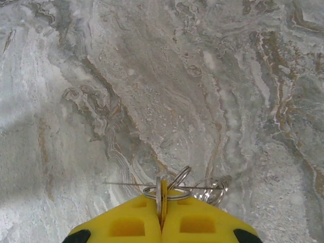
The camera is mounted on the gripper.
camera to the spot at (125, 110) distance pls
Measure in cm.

The camera is 32.0 centimetres from the spot at (125, 110).

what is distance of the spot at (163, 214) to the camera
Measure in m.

Its depth is about 0.073 metres.

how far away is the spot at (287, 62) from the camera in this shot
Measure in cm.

Somewhere near 29.6 centimetres.

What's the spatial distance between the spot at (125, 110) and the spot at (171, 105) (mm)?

That's roughly 65 millimetres.

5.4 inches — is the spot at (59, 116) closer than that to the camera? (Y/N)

N

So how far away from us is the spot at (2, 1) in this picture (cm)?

The depth is 46.2 centimetres.

